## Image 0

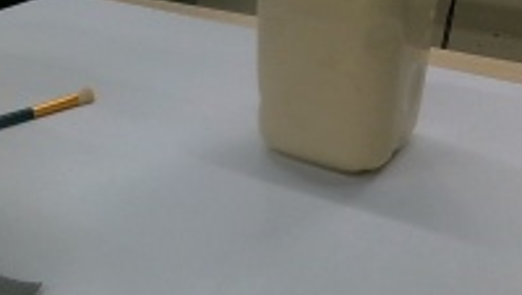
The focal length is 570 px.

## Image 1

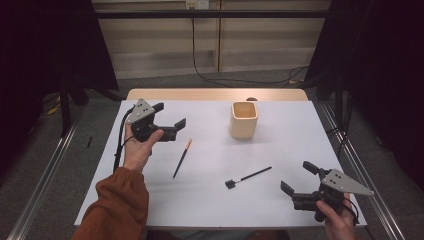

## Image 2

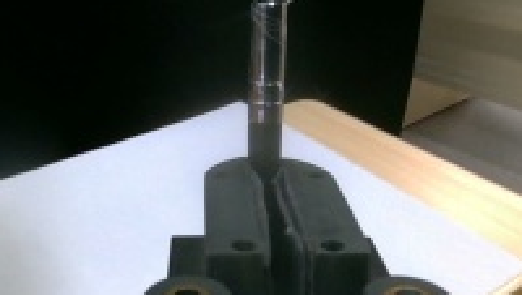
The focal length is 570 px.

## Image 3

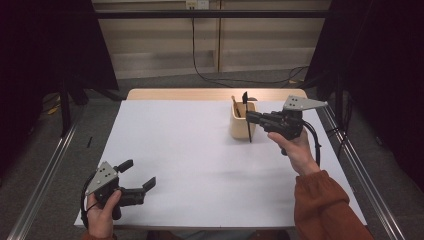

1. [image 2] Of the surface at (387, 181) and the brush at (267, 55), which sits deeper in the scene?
The surface at (387, 181)
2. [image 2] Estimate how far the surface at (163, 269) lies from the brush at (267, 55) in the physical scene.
34.7 centimetres
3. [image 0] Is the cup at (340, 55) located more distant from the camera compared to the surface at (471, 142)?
No
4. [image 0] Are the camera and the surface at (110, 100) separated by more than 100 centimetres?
No
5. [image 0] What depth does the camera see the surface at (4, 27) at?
59.1 centimetres
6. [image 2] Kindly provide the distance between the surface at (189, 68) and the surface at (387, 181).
74.0 centimetres
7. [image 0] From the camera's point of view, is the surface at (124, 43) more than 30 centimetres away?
Yes
